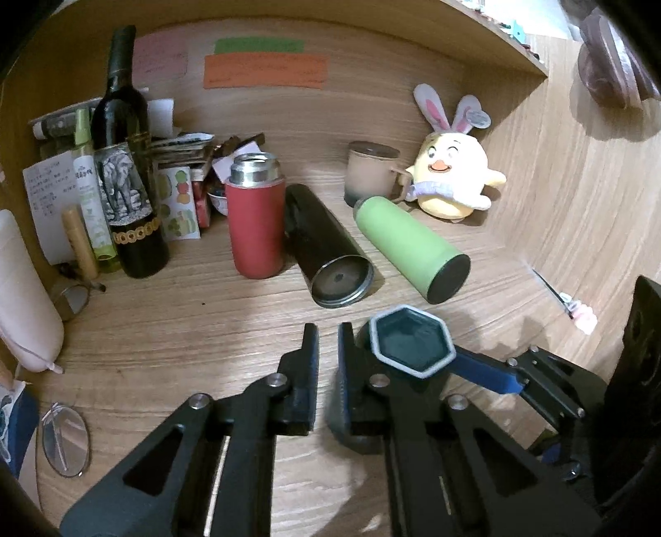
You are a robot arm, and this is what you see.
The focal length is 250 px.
The camera's distance to the plush chick at (452, 178) comes out to 38.7 centimeters.
Taking depth into account, the wine bottle at (124, 165) and the plush chick at (452, 178) are 47.2 centimeters apart.
Looking through the camera, the black tumbler at (326, 248) is about 23.4 centimeters away.
The camera sees the cup at (413, 343) at a depth of 12.3 centimeters.
Of the beige mug at (372, 172) and the green bottle at (409, 244), the one with the larger depth is the beige mug.
The z-distance from the camera to the wine bottle at (124, 165) is 17.1 centimeters.
The image puts the red flask at (256, 219) at a depth of 22.8 centimeters.
The camera sees pixel (128, 164) at a depth of 17.4 centimeters.
